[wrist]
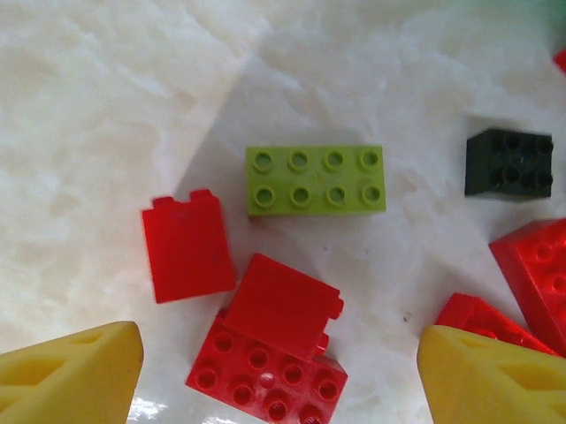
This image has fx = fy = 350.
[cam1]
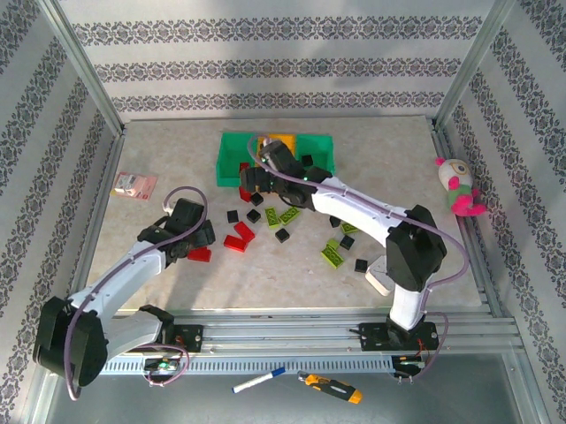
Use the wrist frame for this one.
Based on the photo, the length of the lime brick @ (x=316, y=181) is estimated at 6.3 centimetres.
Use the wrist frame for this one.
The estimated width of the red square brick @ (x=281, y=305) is 3.8 centimetres.
